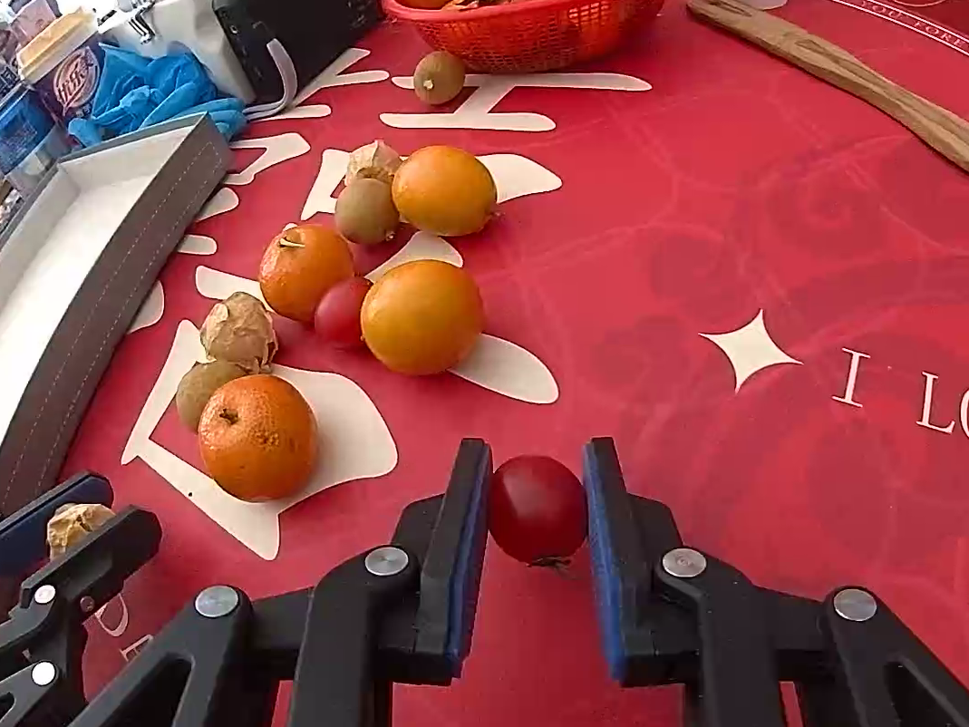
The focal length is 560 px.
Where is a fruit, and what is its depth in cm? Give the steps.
Pixel: (423, 307)
Endpoints: (360, 316), (482, 316)
Apparent size = 482 - 360 = 122 px
Actual size ≈ 3.5 cm
Depth = focal length · actual size / apparent size = 560 · 3.5 / 122 = 16.1 cm
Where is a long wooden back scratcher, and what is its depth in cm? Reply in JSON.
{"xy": [937, 127], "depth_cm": 18.5}
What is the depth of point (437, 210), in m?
0.19
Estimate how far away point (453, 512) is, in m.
0.09
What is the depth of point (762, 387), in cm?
14.5
